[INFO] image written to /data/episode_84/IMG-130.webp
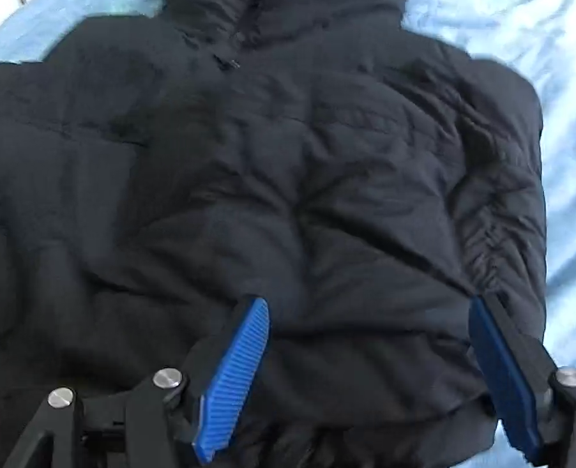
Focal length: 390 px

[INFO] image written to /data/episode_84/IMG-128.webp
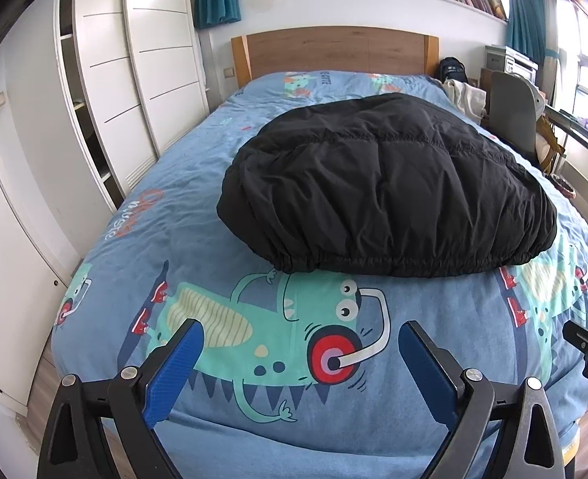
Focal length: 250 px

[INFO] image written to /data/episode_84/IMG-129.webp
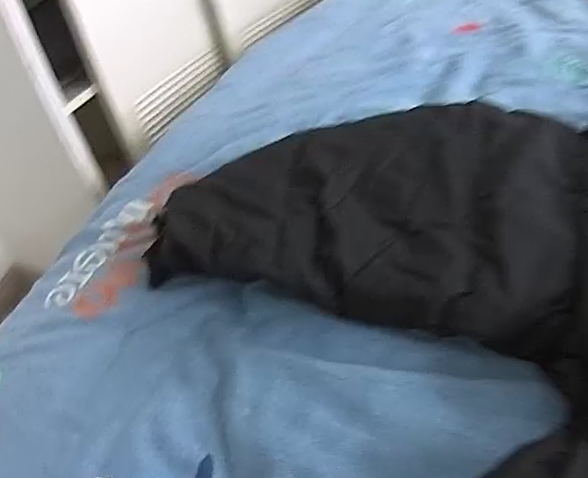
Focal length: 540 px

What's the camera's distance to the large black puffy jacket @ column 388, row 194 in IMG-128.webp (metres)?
The depth at the large black puffy jacket @ column 388, row 194 in IMG-128.webp is 0.251 meters.
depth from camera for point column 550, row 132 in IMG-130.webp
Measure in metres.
Along the camera's viewing axis, point column 550, row 132 in IMG-130.webp is 0.263 meters out.
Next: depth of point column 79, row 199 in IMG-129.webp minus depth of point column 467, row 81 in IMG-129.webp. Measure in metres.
The front-to-back separation from point column 467, row 81 in IMG-129.webp back to point column 79, row 199 in IMG-129.webp is 0.388 meters.
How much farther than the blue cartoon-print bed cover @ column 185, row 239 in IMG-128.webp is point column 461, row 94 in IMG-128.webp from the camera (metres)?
Relative to the camera, point column 461, row 94 in IMG-128.webp is deeper than the blue cartoon-print bed cover @ column 185, row 239 in IMG-128.webp by 0.738 meters.
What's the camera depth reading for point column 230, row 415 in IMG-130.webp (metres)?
From where the picture was taken, point column 230, row 415 in IMG-130.webp is about 0.085 meters away.
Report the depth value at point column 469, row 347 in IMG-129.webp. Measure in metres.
The range from the camera to point column 469, row 347 in IMG-129.webp is 0.295 meters.
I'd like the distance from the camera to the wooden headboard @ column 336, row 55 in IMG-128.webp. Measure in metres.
The photo places the wooden headboard @ column 336, row 55 in IMG-128.webp at a depth of 1.405 meters.
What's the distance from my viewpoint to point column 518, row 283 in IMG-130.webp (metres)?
From the lens, point column 518, row 283 in IMG-130.webp is about 0.145 meters away.
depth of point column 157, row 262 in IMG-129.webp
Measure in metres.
Looking through the camera, point column 157, row 262 in IMG-129.webp is about 0.430 meters away.
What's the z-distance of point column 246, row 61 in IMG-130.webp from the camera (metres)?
The distance between the lens and point column 246, row 61 in IMG-130.webp is 0.287 meters.
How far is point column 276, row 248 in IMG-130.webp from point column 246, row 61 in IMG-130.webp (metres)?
Measured point to point, point column 276, row 248 in IMG-130.webp and point column 246, row 61 in IMG-130.webp are 0.198 meters apart.
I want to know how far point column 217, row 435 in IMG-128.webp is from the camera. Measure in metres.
The range from the camera to point column 217, row 435 in IMG-128.webp is 0.196 meters.
